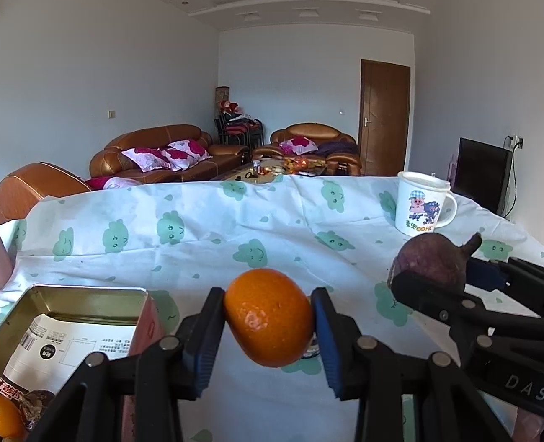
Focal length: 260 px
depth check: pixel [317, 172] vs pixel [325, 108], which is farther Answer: Pixel [325, 108]
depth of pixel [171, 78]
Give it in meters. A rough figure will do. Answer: 3.1 meters
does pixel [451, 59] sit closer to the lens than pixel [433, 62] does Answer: Yep
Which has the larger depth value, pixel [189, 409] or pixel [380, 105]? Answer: Pixel [380, 105]
